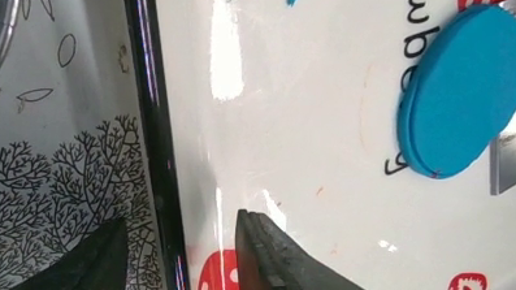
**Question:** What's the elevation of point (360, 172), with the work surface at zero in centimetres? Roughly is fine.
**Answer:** about 0 cm

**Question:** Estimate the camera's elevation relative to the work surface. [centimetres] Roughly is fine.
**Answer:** about 12 cm

